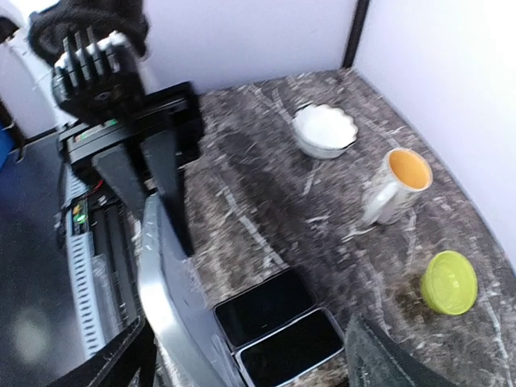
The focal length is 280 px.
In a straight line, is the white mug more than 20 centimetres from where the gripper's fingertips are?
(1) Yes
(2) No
1
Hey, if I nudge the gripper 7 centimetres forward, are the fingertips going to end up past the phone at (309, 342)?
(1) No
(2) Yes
1
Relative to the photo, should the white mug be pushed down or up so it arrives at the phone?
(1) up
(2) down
2
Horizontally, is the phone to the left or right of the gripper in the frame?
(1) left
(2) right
2
